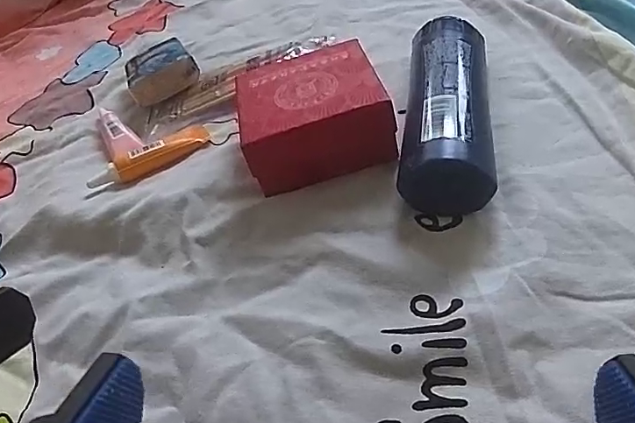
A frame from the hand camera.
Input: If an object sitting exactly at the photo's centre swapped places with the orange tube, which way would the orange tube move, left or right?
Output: right
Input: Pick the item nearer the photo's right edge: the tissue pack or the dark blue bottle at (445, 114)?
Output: the dark blue bottle
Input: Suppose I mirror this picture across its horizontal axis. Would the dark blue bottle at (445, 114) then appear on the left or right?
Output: right
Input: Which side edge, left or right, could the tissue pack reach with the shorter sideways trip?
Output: left
